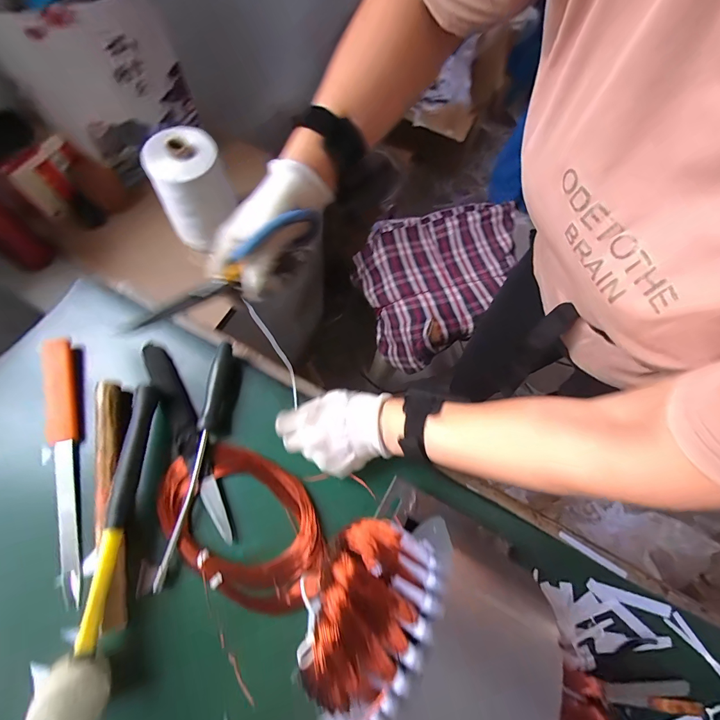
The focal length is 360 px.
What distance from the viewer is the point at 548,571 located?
1.251ft

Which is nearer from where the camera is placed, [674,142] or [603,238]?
[674,142]

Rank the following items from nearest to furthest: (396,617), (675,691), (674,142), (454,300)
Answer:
(674,142) → (396,617) → (675,691) → (454,300)

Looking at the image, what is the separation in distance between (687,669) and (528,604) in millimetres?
322

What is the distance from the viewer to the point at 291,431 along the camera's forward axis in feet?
1.206

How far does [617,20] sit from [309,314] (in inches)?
44.82

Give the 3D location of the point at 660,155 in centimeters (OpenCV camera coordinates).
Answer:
(14.9, -10.2, 17.8)

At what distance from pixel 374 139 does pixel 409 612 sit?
371 millimetres

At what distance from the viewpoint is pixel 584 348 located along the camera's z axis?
428 mm

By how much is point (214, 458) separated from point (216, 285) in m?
0.190

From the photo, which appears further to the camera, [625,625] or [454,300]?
[454,300]

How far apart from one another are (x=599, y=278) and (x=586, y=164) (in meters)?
0.068

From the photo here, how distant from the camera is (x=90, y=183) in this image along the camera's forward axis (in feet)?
2.128

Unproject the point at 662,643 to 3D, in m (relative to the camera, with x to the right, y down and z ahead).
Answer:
(0.308, 0.289, 0.364)

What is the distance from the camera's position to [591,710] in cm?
20.5

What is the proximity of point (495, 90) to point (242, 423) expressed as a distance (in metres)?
1.826

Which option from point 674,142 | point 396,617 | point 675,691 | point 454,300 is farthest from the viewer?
point 454,300

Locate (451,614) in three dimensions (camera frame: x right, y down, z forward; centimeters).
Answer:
(5.4, 15.0, 21.0)

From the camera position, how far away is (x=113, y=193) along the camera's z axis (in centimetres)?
67.5

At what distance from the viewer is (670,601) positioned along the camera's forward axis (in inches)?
14.97

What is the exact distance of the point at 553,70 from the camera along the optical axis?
0.215 metres

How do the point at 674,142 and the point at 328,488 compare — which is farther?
the point at 328,488

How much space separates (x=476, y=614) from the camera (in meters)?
0.209
